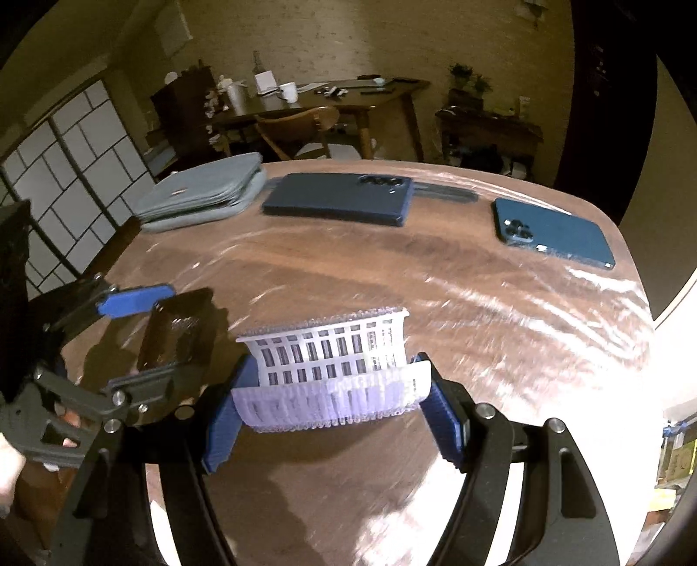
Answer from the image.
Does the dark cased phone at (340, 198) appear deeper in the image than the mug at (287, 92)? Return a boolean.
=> False
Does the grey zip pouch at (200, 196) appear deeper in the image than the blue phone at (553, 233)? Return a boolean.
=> True
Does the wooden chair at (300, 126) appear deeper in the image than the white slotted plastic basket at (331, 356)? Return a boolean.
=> True
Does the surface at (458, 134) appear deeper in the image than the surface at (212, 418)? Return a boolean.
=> True
